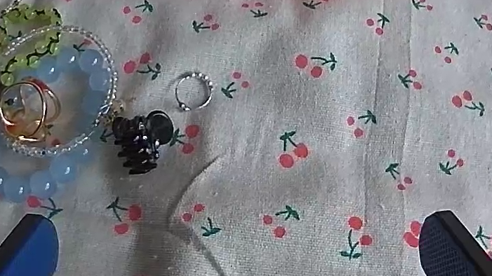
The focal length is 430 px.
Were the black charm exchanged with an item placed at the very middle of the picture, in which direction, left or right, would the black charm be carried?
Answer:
right
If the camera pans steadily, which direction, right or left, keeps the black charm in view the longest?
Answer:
left
